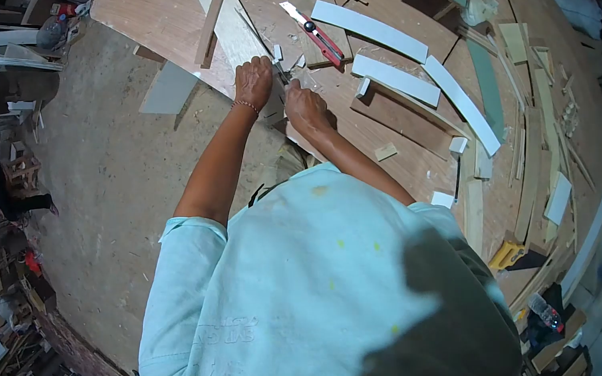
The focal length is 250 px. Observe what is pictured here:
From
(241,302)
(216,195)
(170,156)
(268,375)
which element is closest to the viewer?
(268,375)

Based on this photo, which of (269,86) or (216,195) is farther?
(269,86)

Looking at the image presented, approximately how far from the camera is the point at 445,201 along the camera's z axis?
1.700 ft

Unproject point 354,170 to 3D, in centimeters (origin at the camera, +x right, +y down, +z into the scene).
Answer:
(8.2, -2.6, 36.7)

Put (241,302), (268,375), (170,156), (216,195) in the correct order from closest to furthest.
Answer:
(268,375) → (241,302) → (216,195) → (170,156)

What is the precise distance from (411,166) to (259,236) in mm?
401

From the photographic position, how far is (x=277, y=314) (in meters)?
0.185

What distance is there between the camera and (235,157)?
336 millimetres

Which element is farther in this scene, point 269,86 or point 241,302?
point 269,86

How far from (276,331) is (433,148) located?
499mm

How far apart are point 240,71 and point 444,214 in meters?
0.415

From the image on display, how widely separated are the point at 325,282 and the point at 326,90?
1.308 feet

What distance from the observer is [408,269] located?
0.668 ft

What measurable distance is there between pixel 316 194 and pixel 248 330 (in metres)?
0.198

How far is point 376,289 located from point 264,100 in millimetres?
345

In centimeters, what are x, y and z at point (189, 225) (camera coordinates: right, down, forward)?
(-12.1, 4.1, 24.8)

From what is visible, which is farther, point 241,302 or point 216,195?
point 216,195

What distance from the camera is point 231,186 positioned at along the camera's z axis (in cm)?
32.2

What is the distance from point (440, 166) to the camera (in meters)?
0.511

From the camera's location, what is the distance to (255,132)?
1.277 m

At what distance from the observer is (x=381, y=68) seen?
0.464 m

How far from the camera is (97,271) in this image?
160.2cm

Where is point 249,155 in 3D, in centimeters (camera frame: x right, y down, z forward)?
(-27.9, -17.9, 131.2)
